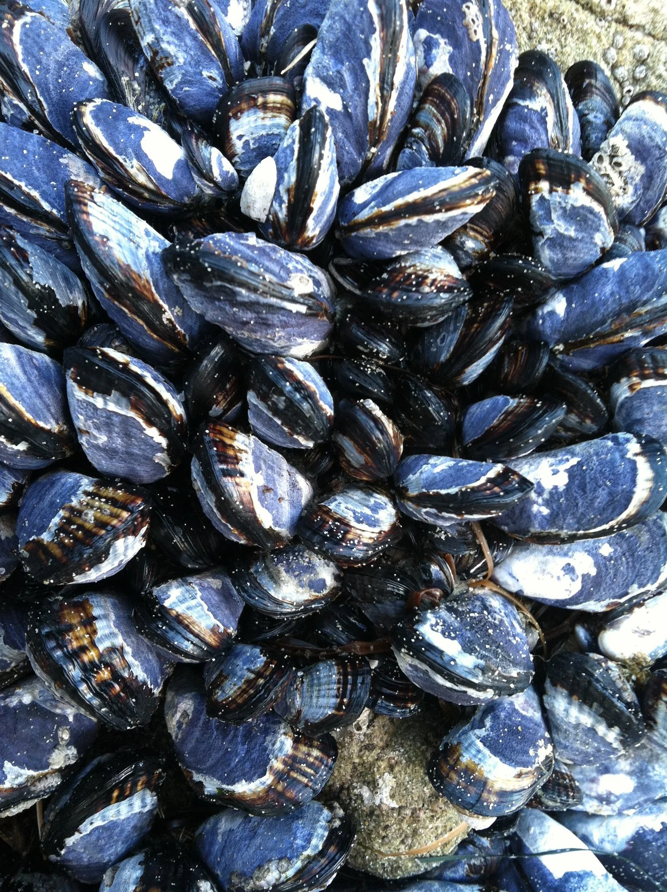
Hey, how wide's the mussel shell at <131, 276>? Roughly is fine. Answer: roughly 3 centimetres
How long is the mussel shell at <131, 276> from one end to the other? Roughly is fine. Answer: roughly 7 centimetres
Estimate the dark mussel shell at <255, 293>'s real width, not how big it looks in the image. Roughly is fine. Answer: roughly 3 centimetres
